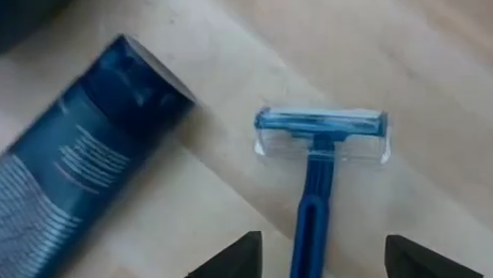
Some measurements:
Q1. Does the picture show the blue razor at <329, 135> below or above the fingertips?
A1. above

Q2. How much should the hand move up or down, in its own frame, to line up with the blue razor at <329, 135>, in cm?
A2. up by 3.3

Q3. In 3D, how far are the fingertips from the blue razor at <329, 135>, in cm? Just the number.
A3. 3.6

